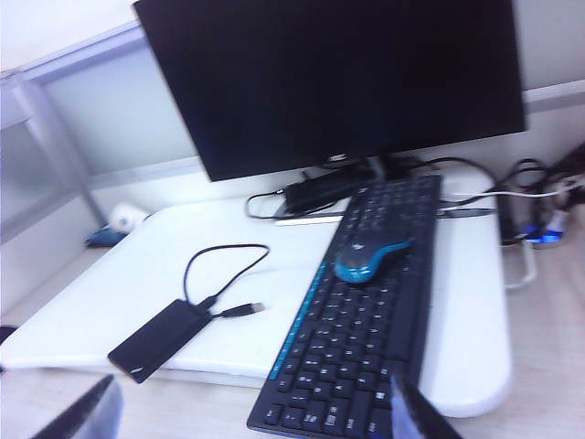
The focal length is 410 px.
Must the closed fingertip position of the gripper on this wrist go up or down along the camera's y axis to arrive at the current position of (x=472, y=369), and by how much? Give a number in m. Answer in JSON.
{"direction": "down", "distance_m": 0.094}

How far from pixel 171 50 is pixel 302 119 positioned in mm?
244

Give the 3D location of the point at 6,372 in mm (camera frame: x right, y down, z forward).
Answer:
(-479, 254, 683)

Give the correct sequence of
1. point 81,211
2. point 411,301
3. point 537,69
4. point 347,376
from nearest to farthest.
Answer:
point 347,376, point 411,301, point 537,69, point 81,211

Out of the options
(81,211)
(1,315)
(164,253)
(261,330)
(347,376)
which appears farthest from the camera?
(81,211)

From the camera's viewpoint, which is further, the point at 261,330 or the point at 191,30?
the point at 191,30

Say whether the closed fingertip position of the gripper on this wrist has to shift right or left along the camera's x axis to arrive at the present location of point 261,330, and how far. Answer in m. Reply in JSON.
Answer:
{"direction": "left", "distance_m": 0.034}

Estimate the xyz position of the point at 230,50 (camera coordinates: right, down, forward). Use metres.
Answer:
(-0.104, -0.258, 0.645)

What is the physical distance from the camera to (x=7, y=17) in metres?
0.922

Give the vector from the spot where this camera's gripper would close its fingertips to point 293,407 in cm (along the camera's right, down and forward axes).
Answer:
(0.5, 13.0, 27.4)

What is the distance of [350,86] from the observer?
1.980 ft

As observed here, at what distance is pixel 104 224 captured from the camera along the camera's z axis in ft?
3.593

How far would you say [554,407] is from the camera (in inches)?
14.65

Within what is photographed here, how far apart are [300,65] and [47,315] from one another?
1.888 ft

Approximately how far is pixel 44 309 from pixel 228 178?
38.8cm

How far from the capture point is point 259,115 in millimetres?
683

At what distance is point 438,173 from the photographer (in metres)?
0.689

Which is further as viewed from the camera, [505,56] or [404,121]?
[404,121]

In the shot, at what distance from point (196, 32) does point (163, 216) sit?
0.431 metres

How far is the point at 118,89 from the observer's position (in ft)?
2.917

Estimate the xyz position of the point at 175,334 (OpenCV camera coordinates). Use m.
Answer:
(-0.153, 0.145, 0.523)

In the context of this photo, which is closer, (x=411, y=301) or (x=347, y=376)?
(x=347, y=376)

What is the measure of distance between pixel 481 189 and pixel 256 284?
0.355 meters

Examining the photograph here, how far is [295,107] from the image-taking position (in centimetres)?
65.2

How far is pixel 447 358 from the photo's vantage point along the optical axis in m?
0.378

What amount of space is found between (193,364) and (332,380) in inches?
7.60

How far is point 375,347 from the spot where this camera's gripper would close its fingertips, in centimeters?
31.9
